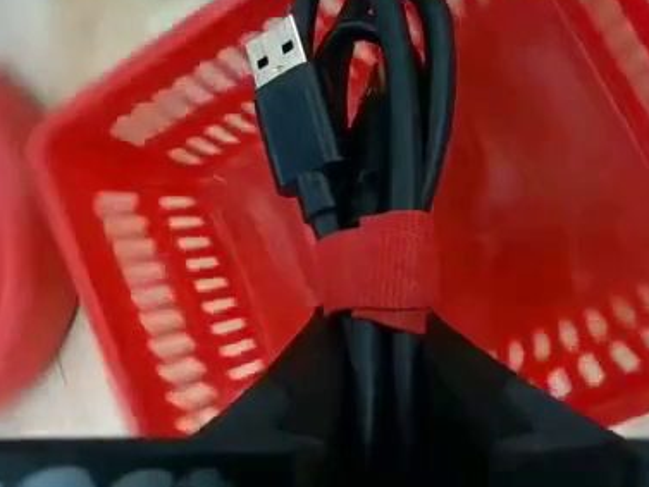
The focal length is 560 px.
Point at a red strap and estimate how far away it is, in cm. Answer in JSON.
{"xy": [379, 257], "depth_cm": 8.9}
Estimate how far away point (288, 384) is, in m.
0.07
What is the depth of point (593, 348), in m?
0.16
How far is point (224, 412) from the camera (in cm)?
6.5
